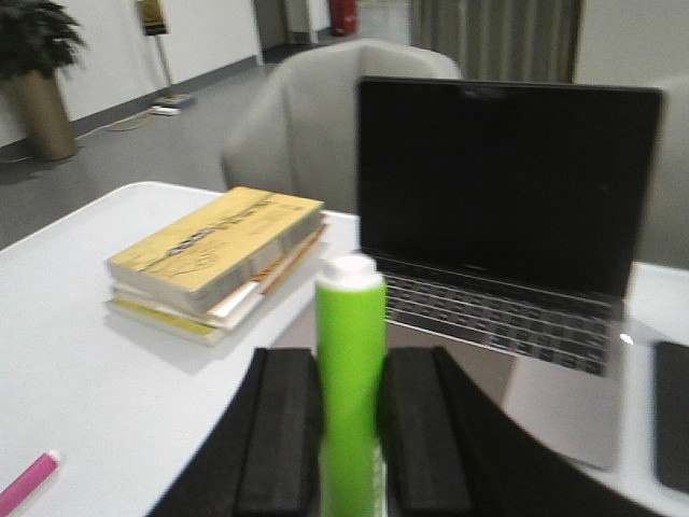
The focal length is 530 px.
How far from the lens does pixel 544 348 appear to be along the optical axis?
0.49m

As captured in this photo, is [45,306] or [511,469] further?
[45,306]

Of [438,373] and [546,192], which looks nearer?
[438,373]

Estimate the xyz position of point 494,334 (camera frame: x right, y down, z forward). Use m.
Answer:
(0.147, 0.085, 0.510)

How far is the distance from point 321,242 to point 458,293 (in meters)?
0.21

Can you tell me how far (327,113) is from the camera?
100.8 centimetres

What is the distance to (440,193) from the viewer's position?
58.7 centimetres

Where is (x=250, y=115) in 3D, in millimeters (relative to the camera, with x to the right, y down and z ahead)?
(-173, -248, 1013)

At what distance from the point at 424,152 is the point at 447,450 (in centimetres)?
51.7

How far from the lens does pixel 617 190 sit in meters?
0.51

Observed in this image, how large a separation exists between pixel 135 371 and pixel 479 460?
501 millimetres

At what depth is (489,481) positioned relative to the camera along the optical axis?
0.07m

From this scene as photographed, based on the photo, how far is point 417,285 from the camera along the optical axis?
586 millimetres

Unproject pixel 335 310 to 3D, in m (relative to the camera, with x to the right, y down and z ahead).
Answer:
(-0.001, 0.012, 0.101)

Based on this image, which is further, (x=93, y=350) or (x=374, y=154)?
(x=374, y=154)

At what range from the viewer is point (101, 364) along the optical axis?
529mm

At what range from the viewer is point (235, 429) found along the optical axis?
85mm

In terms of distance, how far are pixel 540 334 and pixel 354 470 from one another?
1.438 feet

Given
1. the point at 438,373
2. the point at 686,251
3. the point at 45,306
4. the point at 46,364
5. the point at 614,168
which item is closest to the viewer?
the point at 438,373

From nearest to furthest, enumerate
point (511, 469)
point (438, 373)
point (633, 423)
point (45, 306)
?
point (511, 469) < point (438, 373) < point (633, 423) < point (45, 306)

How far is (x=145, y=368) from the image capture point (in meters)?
0.52

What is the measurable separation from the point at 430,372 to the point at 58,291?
2.139 ft

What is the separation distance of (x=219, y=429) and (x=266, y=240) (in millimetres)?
495
